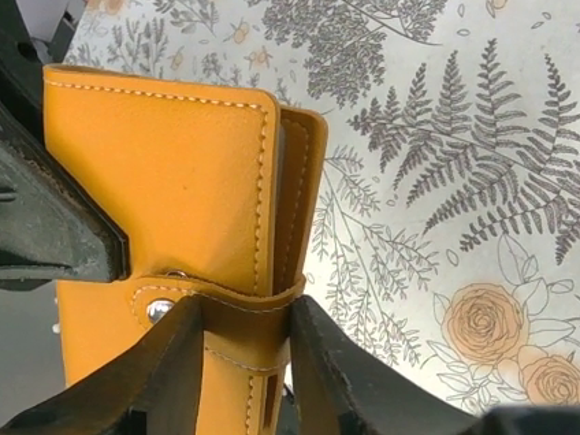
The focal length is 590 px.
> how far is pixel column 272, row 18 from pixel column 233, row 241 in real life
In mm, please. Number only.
294
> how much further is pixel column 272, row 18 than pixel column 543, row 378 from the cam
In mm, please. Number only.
127
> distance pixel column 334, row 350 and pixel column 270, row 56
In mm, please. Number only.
324
